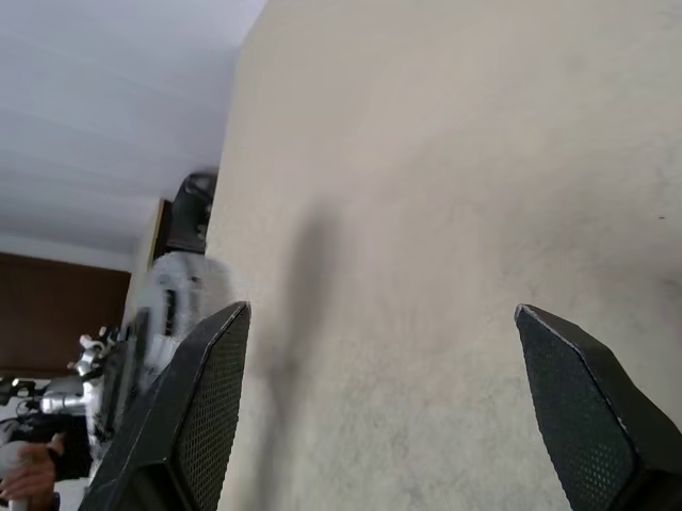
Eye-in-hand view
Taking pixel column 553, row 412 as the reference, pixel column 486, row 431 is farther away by 73 mm.
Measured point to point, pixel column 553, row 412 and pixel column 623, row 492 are 22 mm apart.
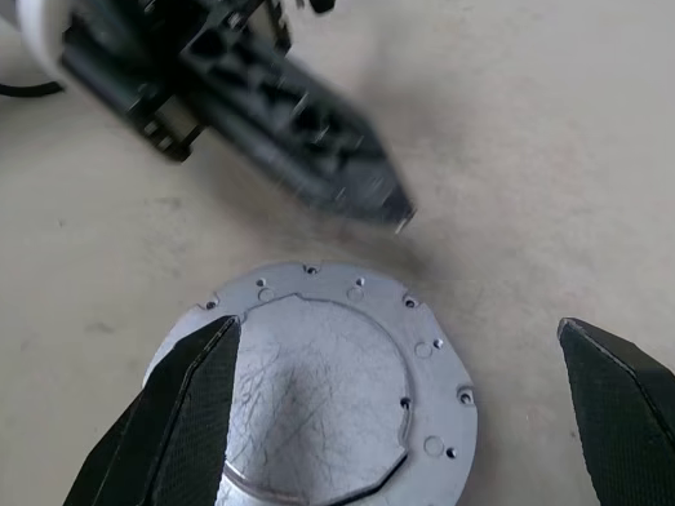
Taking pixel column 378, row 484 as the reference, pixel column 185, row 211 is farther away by 95 mm.
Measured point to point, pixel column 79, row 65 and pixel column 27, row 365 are 103 mm apart.
